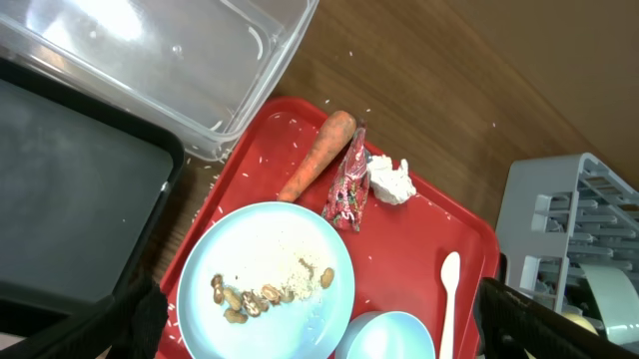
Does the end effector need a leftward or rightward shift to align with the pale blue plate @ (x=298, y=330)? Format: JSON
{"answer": "left"}
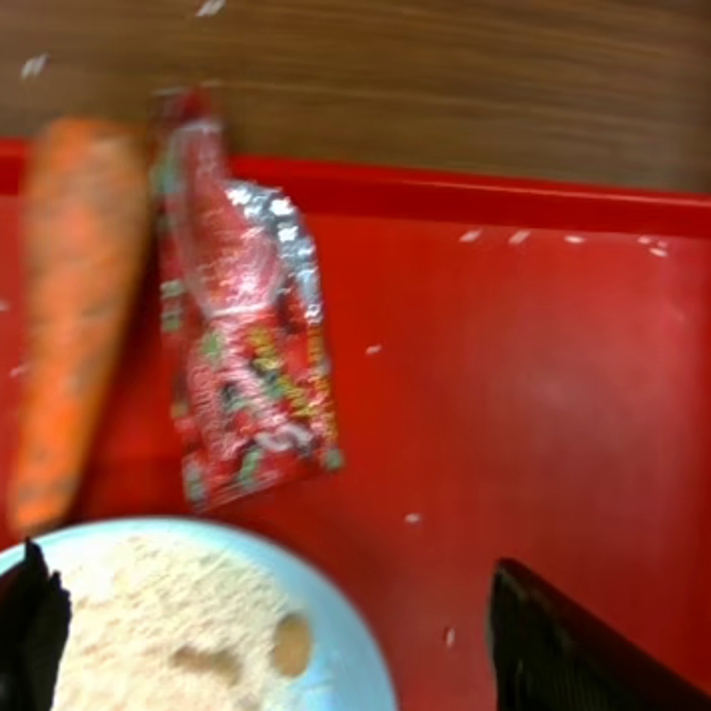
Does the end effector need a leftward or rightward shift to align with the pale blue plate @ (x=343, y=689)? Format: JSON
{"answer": "right"}
